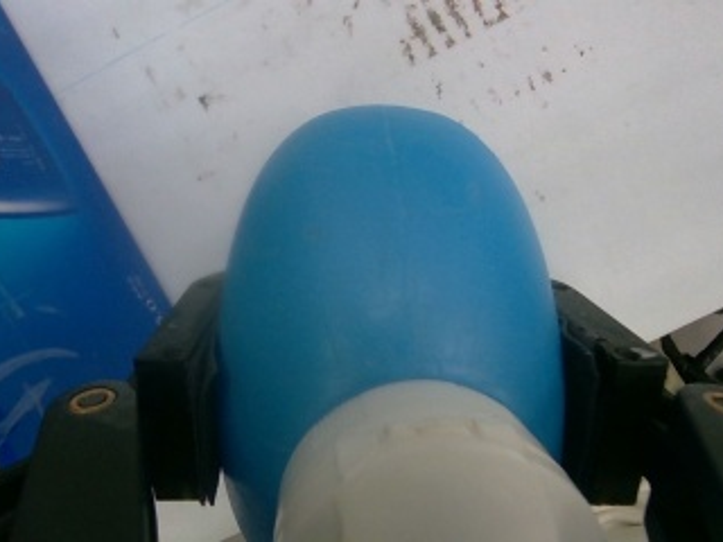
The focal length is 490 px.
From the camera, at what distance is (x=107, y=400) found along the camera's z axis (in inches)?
2.61

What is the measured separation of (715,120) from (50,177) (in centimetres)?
36.8

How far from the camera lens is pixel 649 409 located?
0.075 meters

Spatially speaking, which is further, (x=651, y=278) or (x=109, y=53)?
(x=651, y=278)

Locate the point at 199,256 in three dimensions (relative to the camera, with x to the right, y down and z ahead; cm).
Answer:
(-9.7, -0.9, 28.7)

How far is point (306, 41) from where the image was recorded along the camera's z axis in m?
0.269

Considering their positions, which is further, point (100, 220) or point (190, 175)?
point (190, 175)

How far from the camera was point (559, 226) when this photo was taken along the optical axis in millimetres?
309

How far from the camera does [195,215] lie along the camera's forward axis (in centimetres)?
28.2

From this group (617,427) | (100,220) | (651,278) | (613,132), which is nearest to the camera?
(617,427)

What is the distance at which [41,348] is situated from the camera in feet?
0.538

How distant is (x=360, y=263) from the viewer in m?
0.078

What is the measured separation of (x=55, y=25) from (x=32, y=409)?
0.701 feet

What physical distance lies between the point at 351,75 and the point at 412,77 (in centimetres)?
3.5

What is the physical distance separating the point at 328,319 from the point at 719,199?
0.335 meters

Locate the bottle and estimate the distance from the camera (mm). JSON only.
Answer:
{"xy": [392, 258], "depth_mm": 78}

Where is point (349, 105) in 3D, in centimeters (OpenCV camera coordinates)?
(-0.8, -9.5, 27.9)

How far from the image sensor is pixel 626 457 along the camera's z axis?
7.7 centimetres
